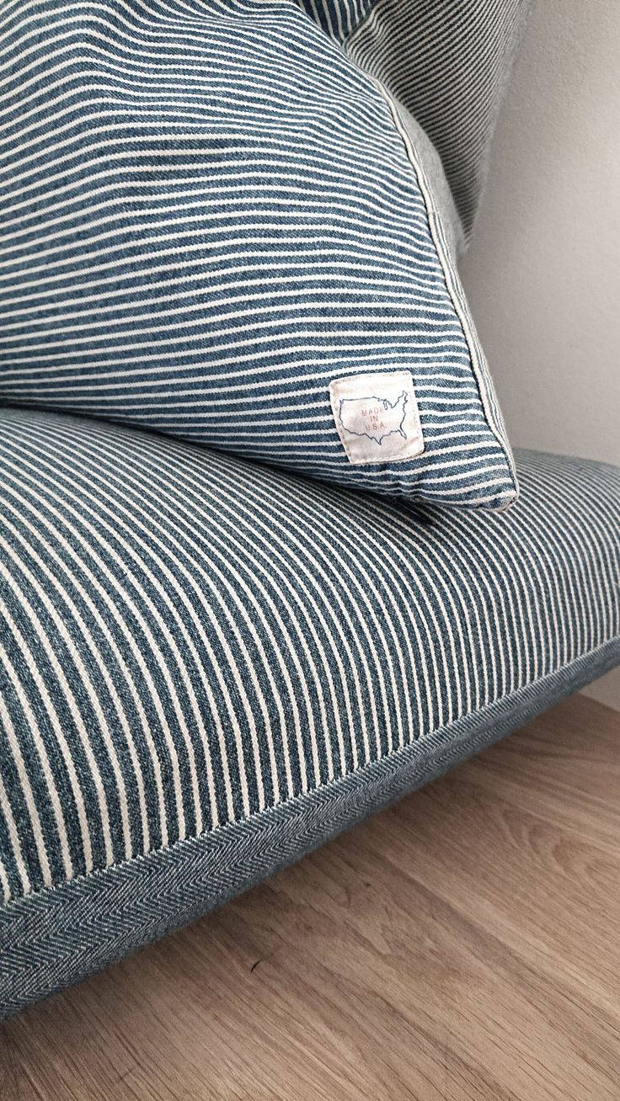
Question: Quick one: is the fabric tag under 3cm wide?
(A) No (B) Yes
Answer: (A) No

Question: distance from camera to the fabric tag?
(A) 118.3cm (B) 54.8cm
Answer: (B) 54.8cm

